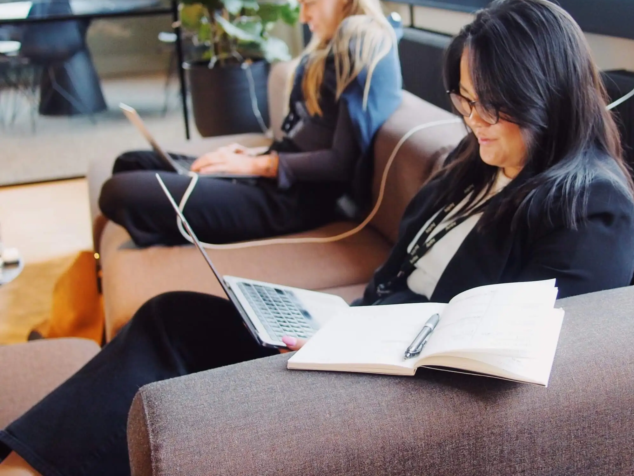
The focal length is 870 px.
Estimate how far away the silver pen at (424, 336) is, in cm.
108.5
